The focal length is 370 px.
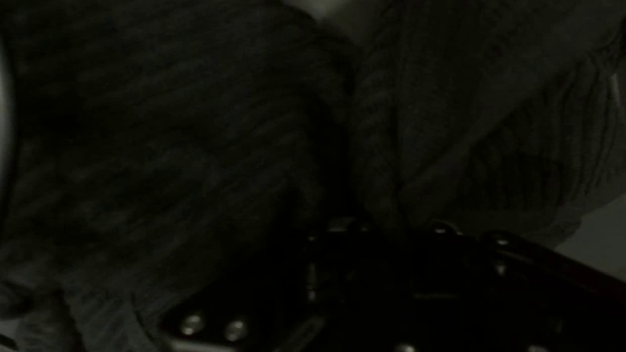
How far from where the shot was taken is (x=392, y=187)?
0.128 meters

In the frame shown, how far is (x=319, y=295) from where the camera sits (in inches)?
3.88

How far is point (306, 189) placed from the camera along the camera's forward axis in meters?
0.138

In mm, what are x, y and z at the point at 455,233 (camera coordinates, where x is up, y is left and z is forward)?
(-19, -48, 125)

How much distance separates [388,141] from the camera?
128mm

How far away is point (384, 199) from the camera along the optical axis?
5.05 inches

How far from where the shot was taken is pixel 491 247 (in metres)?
0.116

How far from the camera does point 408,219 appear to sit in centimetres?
13.3

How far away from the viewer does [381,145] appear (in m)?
0.128

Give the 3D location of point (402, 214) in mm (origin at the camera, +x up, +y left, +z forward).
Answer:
(-13, -31, 129)
